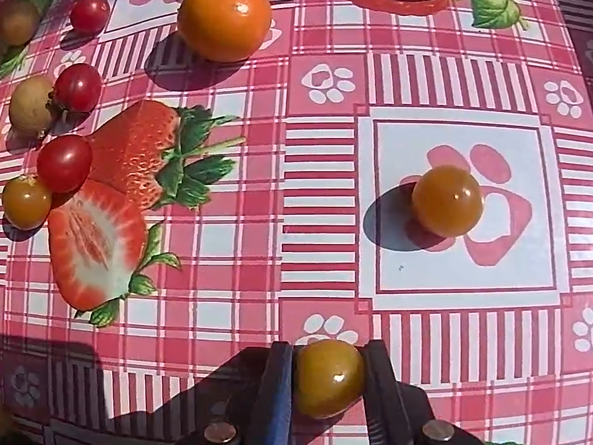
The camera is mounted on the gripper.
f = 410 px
For my lab report, what is the width of the yellow-orange tomato at pixel (448,201)?
It's about 2.2 centimetres across.
the depth at the yellow-orange tomato at pixel (448,201)?
Depth: 11.9 centimetres.
In this picture, how far from the camera is the orange at pixel (223,18)?
About 12.4 centimetres.
